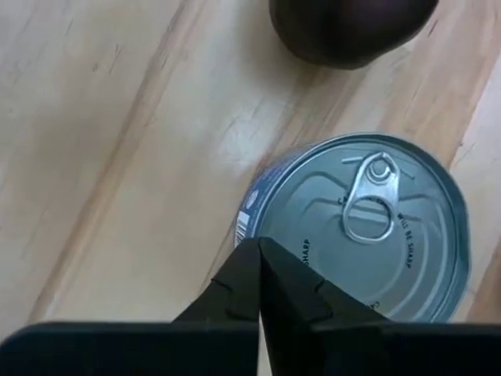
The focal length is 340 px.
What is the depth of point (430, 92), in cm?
15.1
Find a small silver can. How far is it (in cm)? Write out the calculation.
Pixel: (355, 200)
Edges: (268, 167), (468, 264)
Apparent size = sqrt((468 - 268)**2 + (264 - 167)**2) = 222 px
Physical size ~ 8.2 cm
Distance = focal length * physical size / apparent size = 340 * 8.2 / 222 = 12.6 cm
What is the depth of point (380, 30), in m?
0.101
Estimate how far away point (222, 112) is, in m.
0.134
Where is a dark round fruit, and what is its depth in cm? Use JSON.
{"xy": [336, 32], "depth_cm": 10.3}
